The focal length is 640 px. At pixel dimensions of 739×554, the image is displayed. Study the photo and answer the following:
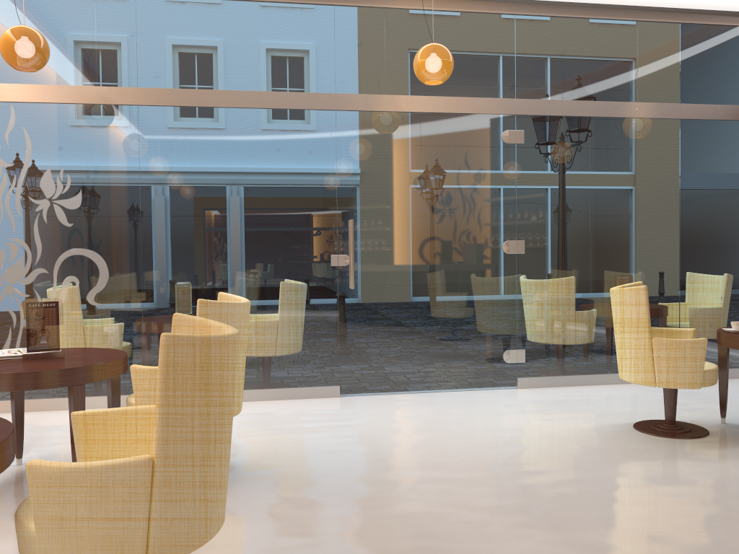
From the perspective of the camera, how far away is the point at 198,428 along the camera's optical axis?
1854 millimetres

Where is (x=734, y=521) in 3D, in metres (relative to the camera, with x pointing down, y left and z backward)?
(1.11, -1.66, -2.91)

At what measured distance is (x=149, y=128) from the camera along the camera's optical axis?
529 centimetres

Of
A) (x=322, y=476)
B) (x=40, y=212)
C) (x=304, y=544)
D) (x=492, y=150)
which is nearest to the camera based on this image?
(x=304, y=544)

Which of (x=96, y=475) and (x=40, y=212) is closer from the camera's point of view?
(x=96, y=475)

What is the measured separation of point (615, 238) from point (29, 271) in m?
5.13

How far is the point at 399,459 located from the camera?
386 centimetres

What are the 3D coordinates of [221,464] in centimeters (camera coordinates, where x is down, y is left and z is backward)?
(58, 46, -199)

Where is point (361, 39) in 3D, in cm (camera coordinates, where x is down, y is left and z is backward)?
(-207, 7, -556)

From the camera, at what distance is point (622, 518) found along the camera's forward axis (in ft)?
9.69

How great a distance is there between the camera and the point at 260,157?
5445 mm

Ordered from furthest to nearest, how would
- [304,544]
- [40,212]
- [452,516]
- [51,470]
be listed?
[40,212] → [452,516] → [304,544] → [51,470]

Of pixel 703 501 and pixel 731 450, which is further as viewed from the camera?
pixel 731 450

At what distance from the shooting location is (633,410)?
16.5ft

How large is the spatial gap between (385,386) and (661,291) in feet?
9.16

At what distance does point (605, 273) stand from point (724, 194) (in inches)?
56.9

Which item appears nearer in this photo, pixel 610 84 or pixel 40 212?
pixel 40 212

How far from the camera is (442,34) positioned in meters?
5.67

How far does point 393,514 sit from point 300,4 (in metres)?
4.28

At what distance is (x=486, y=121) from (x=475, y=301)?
5.32ft

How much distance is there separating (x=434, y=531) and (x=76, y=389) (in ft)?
6.28

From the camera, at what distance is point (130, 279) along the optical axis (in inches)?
209

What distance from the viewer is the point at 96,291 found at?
17.3 ft
